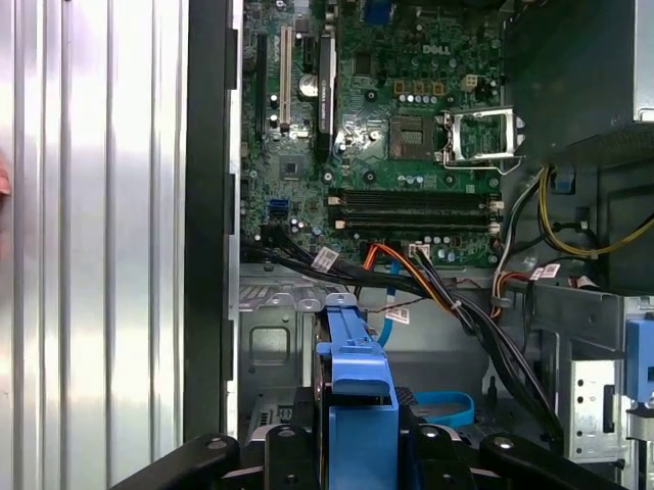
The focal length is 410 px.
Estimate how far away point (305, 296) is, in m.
0.235
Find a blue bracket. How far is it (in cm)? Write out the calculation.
Position in the image: (364, 431)
Edges: (334, 400), (395, 395)
Size in the image = √((395 − 334)² + (400 − 395)²) = 61 px
Physical size ≈ 1.8 cm
Depth = focal length × physical size ÷ size in the image = 410 × 1.8 ÷ 61 = 12.1 cm
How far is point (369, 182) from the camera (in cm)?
37.2
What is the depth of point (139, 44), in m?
0.374
